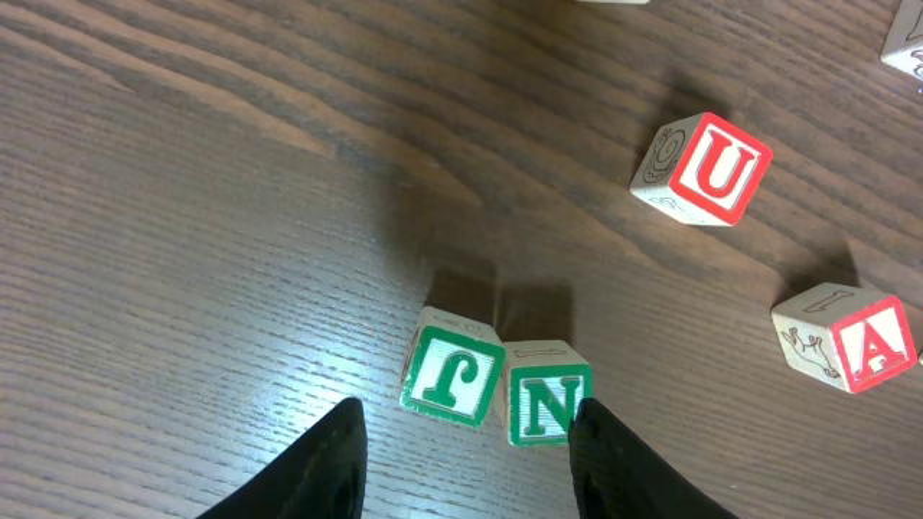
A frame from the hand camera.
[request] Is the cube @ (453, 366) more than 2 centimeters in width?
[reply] yep
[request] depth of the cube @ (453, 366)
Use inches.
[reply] around 6.2 inches
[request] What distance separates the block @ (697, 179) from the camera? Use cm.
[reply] around 16.0 centimeters
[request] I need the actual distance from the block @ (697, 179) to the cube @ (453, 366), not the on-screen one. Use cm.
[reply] around 10.5 centimeters
